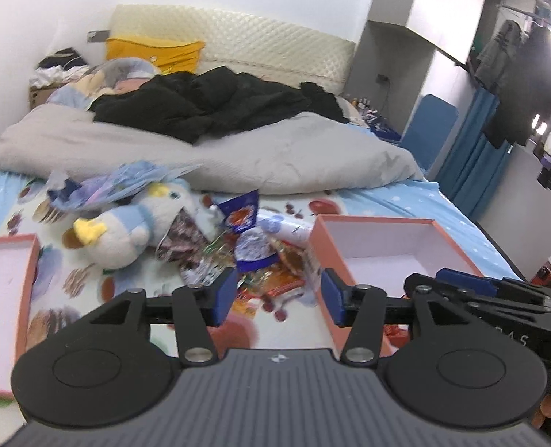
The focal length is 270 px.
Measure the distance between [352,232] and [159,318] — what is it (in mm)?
496

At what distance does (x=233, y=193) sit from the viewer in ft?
2.229

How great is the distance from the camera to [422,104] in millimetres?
1697

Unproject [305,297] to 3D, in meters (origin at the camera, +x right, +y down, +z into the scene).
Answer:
(0.054, 0.135, 0.483)

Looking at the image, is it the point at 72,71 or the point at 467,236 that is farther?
the point at 72,71

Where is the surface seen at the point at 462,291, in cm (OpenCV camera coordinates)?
(11.8, 4.5, 13.9)

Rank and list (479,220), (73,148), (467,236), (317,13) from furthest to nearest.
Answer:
(479,220) → (317,13) → (467,236) → (73,148)

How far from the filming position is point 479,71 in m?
1.081

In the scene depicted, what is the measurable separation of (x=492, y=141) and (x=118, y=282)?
1.877 m

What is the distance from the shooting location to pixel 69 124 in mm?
603

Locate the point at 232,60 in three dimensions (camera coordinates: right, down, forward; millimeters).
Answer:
(-302, -1116, 1620)

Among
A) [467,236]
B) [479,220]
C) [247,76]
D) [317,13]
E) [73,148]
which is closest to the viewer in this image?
[73,148]

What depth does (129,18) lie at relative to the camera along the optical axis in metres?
1.218

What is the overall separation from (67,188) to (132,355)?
0.509m

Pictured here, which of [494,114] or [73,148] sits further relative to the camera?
[494,114]

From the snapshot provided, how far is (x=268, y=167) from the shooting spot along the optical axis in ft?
2.275

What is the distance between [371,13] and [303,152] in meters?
1.739

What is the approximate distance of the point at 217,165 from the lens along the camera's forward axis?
62.8cm

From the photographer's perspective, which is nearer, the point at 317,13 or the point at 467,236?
the point at 467,236

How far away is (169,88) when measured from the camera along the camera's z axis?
2.378 feet

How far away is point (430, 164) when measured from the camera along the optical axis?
1.706 m

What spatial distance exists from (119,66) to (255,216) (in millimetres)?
1182

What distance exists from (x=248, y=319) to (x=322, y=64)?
197.0 cm
